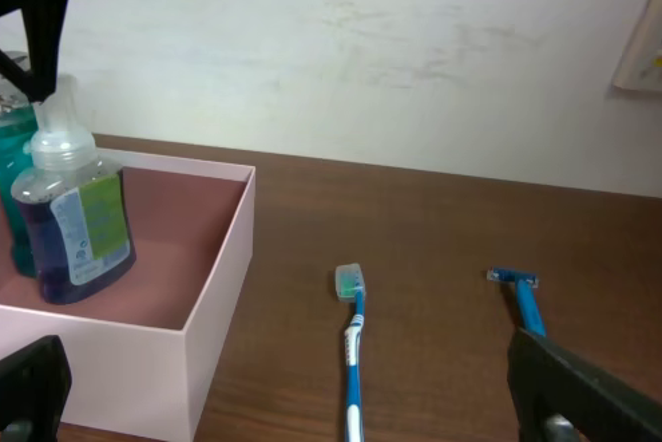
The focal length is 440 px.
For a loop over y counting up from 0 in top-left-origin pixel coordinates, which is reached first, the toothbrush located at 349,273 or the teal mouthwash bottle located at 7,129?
the teal mouthwash bottle
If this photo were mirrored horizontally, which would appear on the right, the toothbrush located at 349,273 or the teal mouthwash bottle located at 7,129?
the teal mouthwash bottle
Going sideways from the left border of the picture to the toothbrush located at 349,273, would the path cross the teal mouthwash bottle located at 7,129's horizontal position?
yes
